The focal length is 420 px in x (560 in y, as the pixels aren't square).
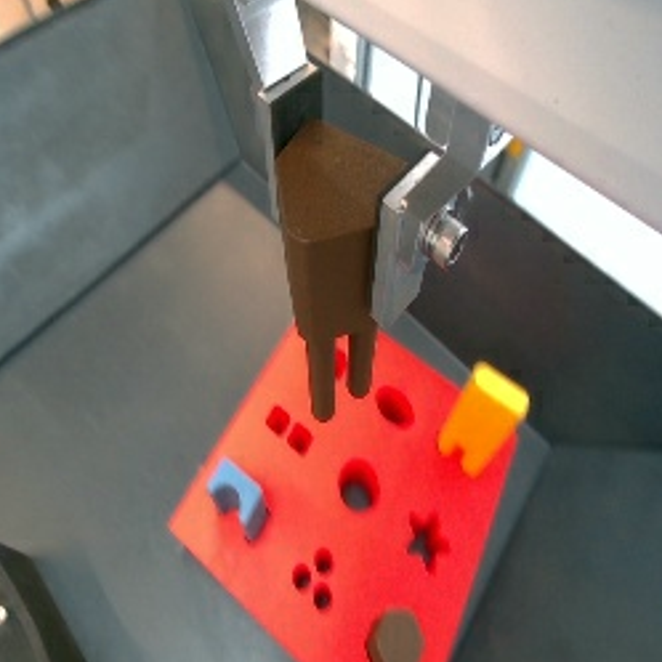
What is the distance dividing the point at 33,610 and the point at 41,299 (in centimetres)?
26.5

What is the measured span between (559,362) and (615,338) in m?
0.055

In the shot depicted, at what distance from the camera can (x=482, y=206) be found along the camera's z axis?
1.263ft

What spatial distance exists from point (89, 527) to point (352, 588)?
0.838 ft

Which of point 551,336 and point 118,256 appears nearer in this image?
point 551,336

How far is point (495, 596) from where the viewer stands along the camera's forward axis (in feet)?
1.229

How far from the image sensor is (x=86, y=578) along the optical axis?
1.224 feet

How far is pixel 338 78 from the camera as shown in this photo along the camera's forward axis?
44.3cm

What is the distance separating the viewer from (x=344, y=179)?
124 millimetres

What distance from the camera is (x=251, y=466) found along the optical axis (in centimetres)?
37.1

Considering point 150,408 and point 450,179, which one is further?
point 150,408

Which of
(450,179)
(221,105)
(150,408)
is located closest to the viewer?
(450,179)

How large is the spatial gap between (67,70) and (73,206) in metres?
0.116

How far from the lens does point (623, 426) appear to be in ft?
1.255

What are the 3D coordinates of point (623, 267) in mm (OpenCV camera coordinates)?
(425, -70, 606)

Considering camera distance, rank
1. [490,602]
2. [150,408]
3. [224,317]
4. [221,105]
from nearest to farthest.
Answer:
[490,602], [150,408], [224,317], [221,105]

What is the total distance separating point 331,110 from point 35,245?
356 millimetres

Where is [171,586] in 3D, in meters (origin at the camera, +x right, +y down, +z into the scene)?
(-0.146, 0.175, 0.374)

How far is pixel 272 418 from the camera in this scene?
404mm

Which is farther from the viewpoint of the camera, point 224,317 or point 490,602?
point 224,317

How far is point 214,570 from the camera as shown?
0.335 metres

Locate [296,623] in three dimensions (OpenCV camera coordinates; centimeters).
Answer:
(-2.7, 17.2, 32.4)

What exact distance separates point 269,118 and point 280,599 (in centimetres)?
29.2
